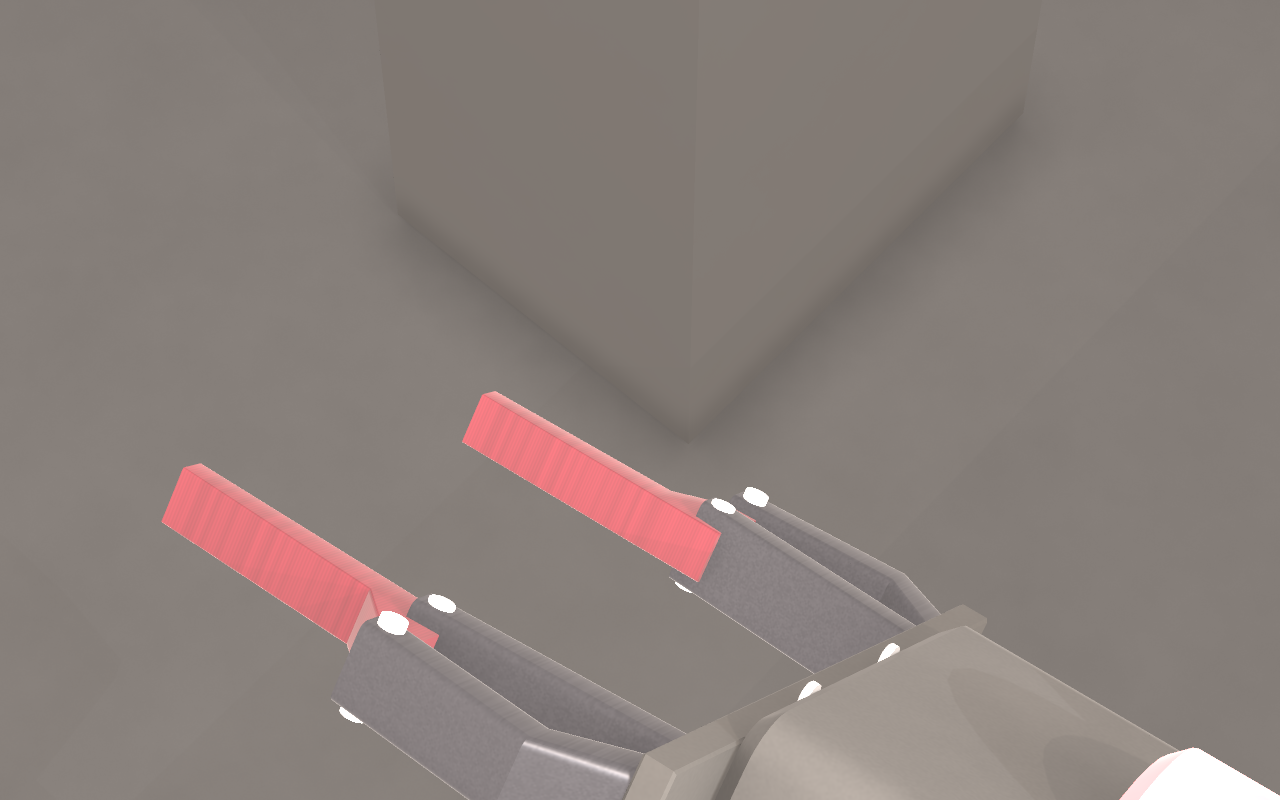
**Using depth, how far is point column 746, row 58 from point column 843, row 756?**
Roughly 1044 millimeters.

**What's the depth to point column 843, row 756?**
Its depth is about 557 millimeters.

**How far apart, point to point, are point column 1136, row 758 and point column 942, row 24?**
Estimated: 1170 millimeters.

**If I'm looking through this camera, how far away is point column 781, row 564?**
Roughly 655 millimeters.

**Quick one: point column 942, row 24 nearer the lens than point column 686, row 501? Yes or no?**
No

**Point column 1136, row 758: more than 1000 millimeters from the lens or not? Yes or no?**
No

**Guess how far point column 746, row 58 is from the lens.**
About 1582 millimeters from the camera.

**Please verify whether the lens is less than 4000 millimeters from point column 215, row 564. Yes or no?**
Yes

